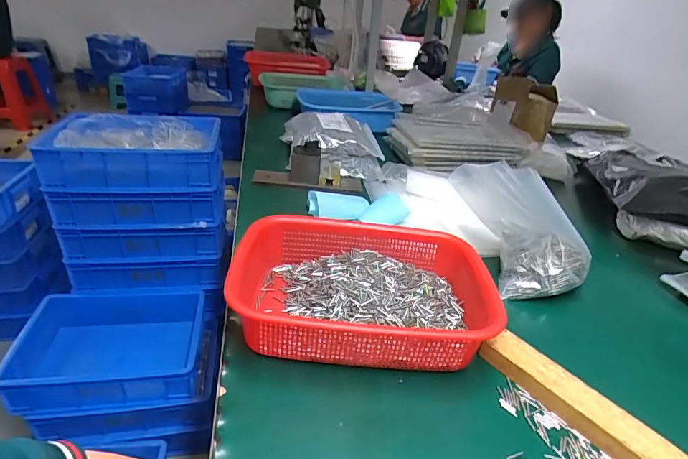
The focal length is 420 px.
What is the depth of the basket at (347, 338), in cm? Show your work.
Opposite edges: (223, 282), (506, 314)
Actual size ≈ 33.7 cm
Size in the image = √((506 - 223)² + (314 - 282)²) = 285 px
Distance from the camera = focal length · actual size / size in the image = 420 · 33.7 / 285 = 49.7 cm
